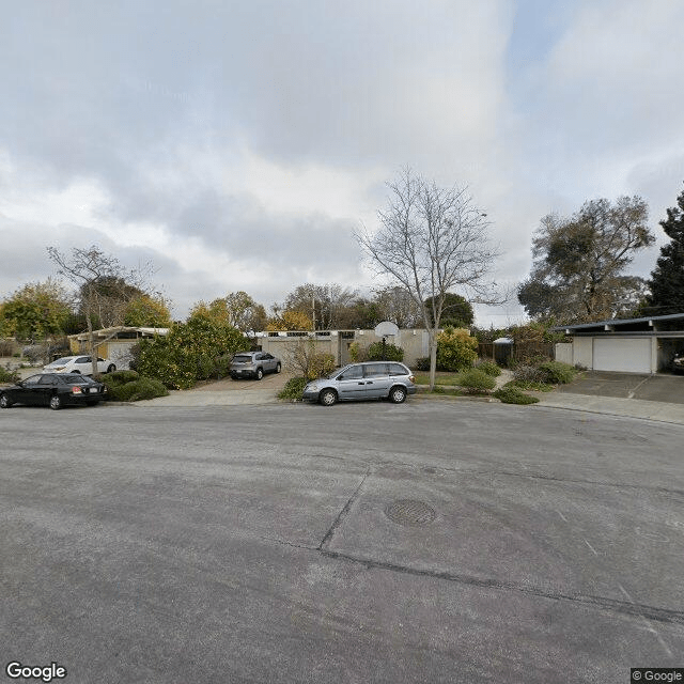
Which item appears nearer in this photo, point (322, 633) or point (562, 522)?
point (322, 633)

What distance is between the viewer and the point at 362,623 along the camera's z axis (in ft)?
10.2

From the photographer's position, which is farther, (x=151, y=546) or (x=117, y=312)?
(x=117, y=312)

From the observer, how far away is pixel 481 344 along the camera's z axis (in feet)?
83.1

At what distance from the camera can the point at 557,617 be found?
125 inches

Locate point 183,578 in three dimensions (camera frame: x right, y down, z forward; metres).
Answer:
(-1.54, 2.30, 3.70)

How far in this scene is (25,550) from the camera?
424 centimetres

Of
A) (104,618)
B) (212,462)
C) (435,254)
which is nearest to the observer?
(104,618)

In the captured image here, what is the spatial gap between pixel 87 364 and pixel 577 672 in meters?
27.8

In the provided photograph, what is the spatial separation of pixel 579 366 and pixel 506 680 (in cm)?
2417

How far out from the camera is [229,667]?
8.79 ft

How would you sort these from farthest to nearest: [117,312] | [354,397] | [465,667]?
1. [117,312]
2. [354,397]
3. [465,667]

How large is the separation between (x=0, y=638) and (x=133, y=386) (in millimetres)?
15074

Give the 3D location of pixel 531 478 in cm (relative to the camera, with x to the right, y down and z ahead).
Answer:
(317, 228, 635)

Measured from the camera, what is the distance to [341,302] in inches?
2029

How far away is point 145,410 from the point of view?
14.2 meters

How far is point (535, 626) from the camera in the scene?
10.0ft

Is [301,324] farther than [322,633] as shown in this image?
Yes

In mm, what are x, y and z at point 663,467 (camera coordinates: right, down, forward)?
(5945, 2324, 7039)

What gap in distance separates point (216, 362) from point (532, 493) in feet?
64.2

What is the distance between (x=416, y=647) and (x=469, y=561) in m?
1.35

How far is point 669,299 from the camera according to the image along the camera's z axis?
30.9 metres

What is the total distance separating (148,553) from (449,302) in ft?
139
